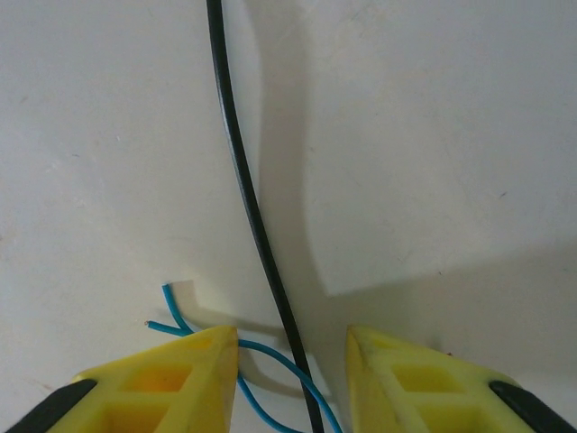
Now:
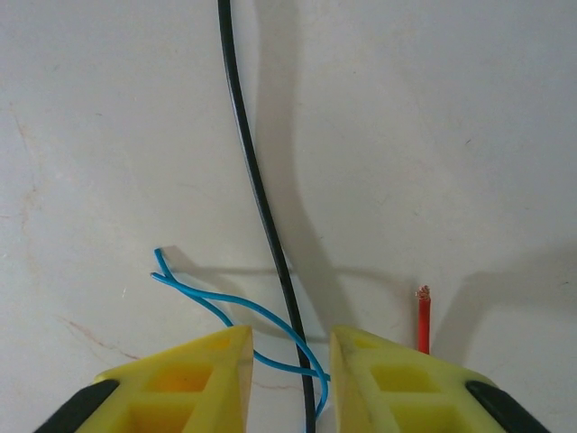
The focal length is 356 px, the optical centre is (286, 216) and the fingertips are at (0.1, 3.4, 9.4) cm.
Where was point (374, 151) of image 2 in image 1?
[396, 203]
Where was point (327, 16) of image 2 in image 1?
[346, 49]
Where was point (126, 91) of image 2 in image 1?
[108, 130]
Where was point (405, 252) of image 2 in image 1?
[426, 313]
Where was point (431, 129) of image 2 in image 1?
[462, 180]
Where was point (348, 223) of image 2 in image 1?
[363, 281]
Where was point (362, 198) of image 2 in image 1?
[381, 254]
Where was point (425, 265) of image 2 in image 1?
[447, 329]
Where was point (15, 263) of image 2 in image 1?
out of view
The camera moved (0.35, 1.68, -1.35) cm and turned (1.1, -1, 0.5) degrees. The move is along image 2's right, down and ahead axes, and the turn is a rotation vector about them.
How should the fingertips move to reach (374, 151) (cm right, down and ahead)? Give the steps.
Match in image 1: (396, 203)
Lens distortion: small
Corrected for the turn = (396, 203) rotated by (-1.1, 1, -0.5) degrees = (403, 209)
Parallax in y = 209 - 151 = 58 px
Pixels from centre = 209 - 216 = -7 px
Depth = (focal length * move down - pixels from centre * move ahead) / parallax = (356 * 1.68 - (-7) * (-1.35)) / 58 = (598.08 - 9.45) / 58 = 588.63 / 58 = 10.1 cm
Right of the camera = (x - centre x) * depth / focal length = (374 - 286) * 10.1 / 356 = 2.5 cm
Down from the camera = (y - centre y) * depth / focal length = (151 - 216) * 10.1 / 356 = -1.8 cm
From the fingertips = (right, down, depth) - fingertips = (2.5, -1.8, 10.1) - (0.1, 3.4, 9.4) = (2.4, -5.2, 0.7) cm
Is that point where the fingertips would close? no
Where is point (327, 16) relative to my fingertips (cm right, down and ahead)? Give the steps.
Match in image 1: (346, 49)
Lens distortion: small
Corrected for the turn = (346, 49) rotated by (-1.1, 1, -0.5) degrees = (350, 56)
Parallax in y = 56 - 16 = 40 px
Pixels from centre = 56 - 216 = -160 px
Depth = (focal length * move down - pixels from centre * move ahead) / parallax = (356 * 1.68 - (-160) * (-1.35)) / 40 = (598.08 - 216) / 40 = 382.08 / 40 = 9.6 cm
Right of the camera = (x - centre x) * depth / focal length = (327 - 286) * 9.6 / 356 = 1.1 cm
Down from the camera = (y - centre y) * depth / focal length = (16 - 216) * 9.6 / 356 = -5.4 cm
From the fingertips = (right, down, depth) - fingertips = (1.1, -5.4, 9.6) - (0.1, 3.4, 9.4) = (1.0, -8.8, 0.2) cm
Is that point where the fingertips would close? no
